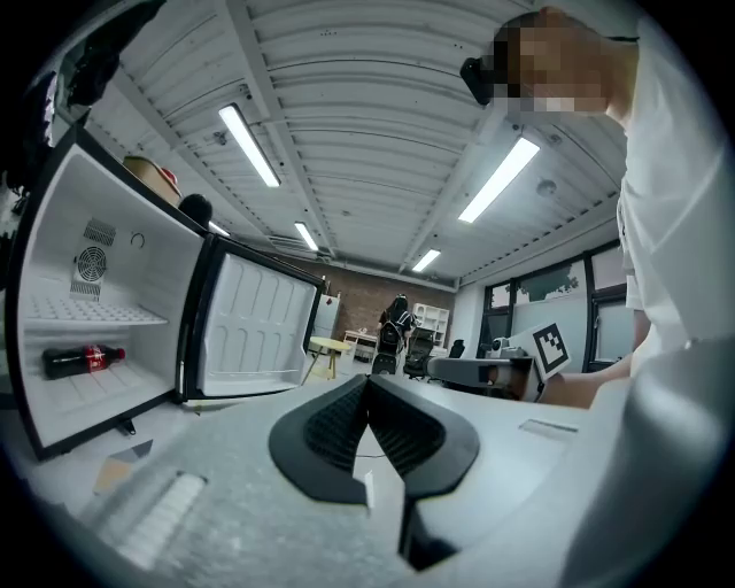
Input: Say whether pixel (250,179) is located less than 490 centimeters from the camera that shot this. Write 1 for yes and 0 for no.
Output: 1
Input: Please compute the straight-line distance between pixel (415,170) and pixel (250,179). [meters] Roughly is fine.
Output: I'd say 2.71 meters.
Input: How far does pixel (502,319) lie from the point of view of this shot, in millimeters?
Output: Somewhere near 3317 millimeters.
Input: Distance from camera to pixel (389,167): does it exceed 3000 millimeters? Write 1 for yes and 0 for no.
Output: 0
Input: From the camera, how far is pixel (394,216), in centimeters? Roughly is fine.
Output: Looks like 284 centimeters.
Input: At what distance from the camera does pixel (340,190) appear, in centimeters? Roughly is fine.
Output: 244 centimeters, roughly.
